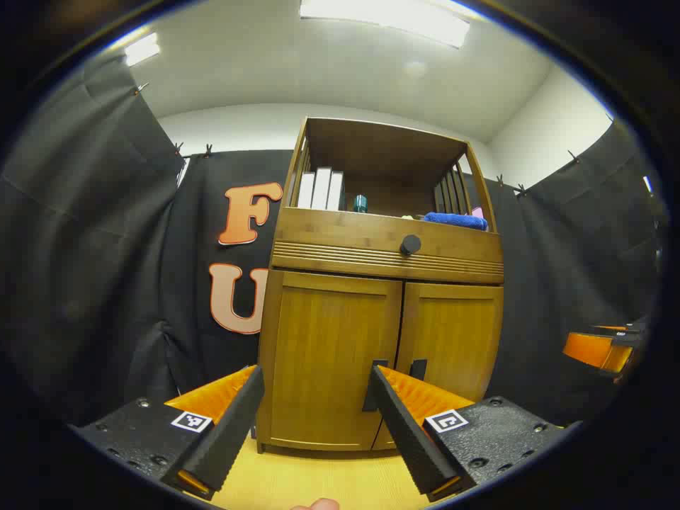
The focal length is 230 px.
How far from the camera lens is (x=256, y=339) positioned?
31.48 inches

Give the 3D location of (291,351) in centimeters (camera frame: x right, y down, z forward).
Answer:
(-9.1, 21.4, 39.6)

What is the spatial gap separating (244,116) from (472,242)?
2373 millimetres

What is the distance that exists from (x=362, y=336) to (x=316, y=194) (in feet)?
1.348

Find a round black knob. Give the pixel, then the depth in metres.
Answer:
(411,244), 0.432 metres

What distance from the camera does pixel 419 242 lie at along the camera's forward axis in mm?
435

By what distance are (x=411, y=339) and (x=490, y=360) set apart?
257mm

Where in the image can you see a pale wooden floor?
(322, 482)

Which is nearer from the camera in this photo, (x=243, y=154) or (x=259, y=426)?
(x=259, y=426)

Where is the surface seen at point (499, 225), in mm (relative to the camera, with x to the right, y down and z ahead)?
(803, -169, 929)

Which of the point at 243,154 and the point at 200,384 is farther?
the point at 243,154

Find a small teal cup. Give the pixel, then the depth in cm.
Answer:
(360, 204), 75.3 cm

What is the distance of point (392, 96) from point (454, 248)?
2.288 meters

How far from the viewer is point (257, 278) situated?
2.719 ft

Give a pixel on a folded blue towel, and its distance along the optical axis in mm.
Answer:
(455, 221), 521 mm

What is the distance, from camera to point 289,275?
43.3 cm

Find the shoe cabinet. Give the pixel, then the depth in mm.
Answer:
[382,282], 441 mm

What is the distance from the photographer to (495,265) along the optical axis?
462 mm

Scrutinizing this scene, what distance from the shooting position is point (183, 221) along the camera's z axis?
2.772 ft

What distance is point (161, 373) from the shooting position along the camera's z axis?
0.607 m

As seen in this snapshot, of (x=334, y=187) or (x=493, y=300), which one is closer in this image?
(x=493, y=300)

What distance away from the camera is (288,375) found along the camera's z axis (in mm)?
383
